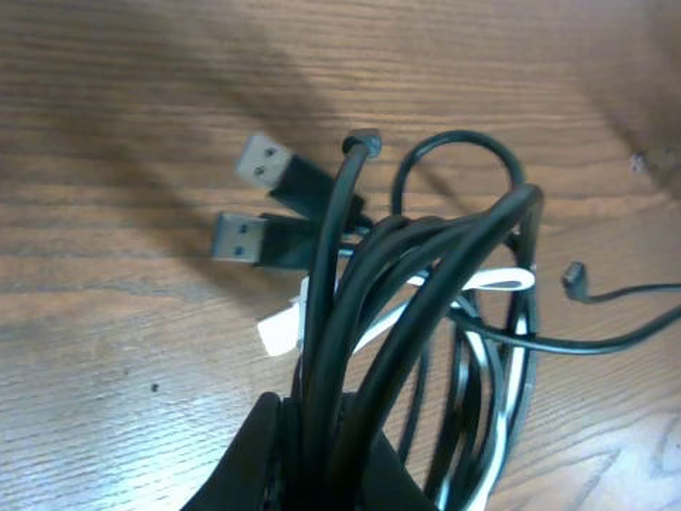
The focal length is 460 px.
[request] Can you tell if pixel (165,288) is closer to the camera than pixel (338,94)?
[reply] Yes.
[request] Could you tell me how far apart pixel (534,63) and pixel (338,94) really are? Tell me briefly.
[reply] Just about 18.1 centimetres.
[request] Report the point-to-point distance between pixel (43,423) and pixel (522,440). Tell me briefly.
[reply] Looks like 29.9 centimetres.
